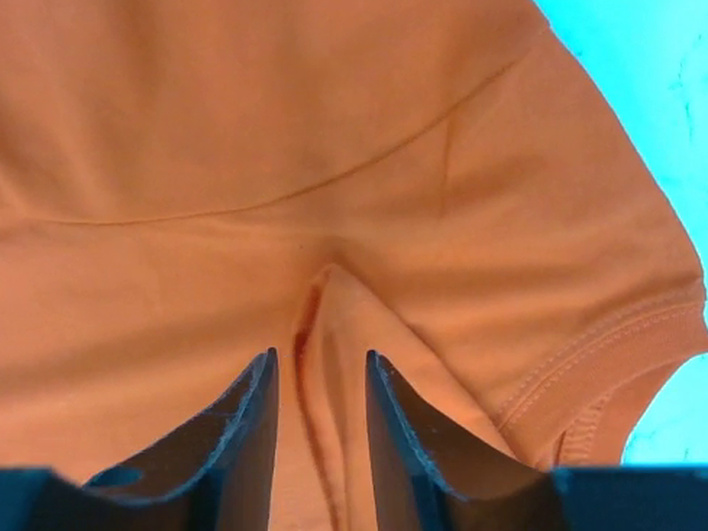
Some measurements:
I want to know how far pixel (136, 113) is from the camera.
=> Estimated at 6.7 inches.
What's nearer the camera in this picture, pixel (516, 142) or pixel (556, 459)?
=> Looks like pixel (516, 142).
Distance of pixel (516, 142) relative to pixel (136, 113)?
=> About 4.8 inches apart.
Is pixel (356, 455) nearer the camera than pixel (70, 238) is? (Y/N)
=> N
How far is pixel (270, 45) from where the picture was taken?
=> The depth is 6.7 inches.
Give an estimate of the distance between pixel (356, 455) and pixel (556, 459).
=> About 3.3 inches apart.
